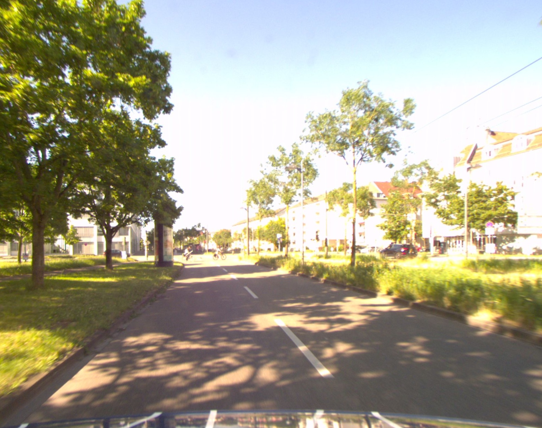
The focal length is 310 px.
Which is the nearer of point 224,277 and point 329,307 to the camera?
point 329,307

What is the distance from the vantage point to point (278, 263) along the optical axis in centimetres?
2224

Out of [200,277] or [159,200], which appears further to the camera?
[159,200]

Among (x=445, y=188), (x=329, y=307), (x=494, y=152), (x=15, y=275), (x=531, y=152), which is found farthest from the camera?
(x=494, y=152)

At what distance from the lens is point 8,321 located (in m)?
5.45

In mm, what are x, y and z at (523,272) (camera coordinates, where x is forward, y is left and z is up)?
(16070, -10876, -2738)

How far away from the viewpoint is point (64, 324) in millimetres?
5510

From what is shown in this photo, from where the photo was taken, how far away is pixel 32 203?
889 centimetres

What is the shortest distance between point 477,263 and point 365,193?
52.3 feet

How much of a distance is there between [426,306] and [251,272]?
13.6 meters

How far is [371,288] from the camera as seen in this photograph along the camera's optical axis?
33.2ft

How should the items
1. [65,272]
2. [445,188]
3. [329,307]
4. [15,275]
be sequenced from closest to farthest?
[329,307], [15,275], [65,272], [445,188]

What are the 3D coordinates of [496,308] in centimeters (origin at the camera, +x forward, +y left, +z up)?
(632, -393, -174)

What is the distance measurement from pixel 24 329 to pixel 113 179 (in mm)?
3985

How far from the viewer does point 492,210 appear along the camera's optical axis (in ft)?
130

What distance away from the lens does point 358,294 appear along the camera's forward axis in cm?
1030

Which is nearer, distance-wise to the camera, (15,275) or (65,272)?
(15,275)

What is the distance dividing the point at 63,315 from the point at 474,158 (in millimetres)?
63190

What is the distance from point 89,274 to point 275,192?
47.4 feet

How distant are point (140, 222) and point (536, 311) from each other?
1832cm

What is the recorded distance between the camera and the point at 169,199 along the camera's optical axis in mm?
19501

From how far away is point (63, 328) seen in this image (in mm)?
5359

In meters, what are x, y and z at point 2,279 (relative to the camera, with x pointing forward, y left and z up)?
(13.61, 13.70, -3.25)
